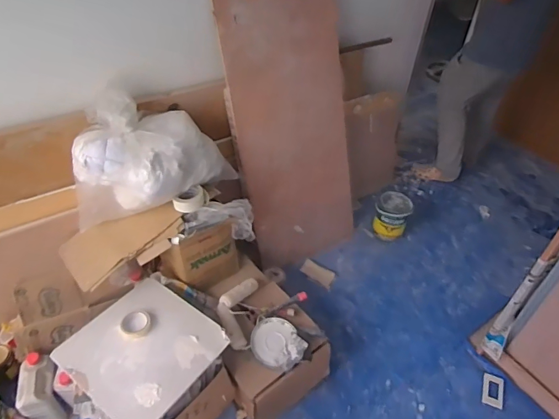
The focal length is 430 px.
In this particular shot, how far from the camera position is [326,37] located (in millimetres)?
1891

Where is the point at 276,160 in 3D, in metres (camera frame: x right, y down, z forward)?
(-0.014, -0.231, 2.021)

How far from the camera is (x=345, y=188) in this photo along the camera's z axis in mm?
2210

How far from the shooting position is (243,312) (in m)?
1.608

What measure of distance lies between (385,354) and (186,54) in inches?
57.06

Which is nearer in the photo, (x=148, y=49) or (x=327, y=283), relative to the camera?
(x=148, y=49)

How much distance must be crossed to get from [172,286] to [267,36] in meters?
1.078

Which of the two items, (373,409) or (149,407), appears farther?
(373,409)

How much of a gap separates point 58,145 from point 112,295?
1.962 ft

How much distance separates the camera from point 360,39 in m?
2.210

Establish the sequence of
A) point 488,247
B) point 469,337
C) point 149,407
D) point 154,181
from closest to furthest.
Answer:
1. point 149,407
2. point 154,181
3. point 469,337
4. point 488,247

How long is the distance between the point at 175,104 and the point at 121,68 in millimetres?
255

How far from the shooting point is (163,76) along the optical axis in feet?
5.382

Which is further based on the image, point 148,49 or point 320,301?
point 320,301

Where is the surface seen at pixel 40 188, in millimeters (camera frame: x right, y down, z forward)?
(-942, -84, 1669)

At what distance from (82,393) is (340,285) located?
3.864 feet

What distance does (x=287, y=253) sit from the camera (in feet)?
6.841

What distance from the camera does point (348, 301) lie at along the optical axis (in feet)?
6.509

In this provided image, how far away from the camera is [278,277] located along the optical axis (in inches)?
75.63

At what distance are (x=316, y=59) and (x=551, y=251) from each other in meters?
1.192

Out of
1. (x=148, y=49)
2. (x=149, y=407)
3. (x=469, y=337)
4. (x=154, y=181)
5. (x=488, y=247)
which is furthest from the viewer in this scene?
(x=488, y=247)

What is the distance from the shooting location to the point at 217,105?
1.786 meters

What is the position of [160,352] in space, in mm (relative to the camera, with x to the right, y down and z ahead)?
(-386, 466, 1396)
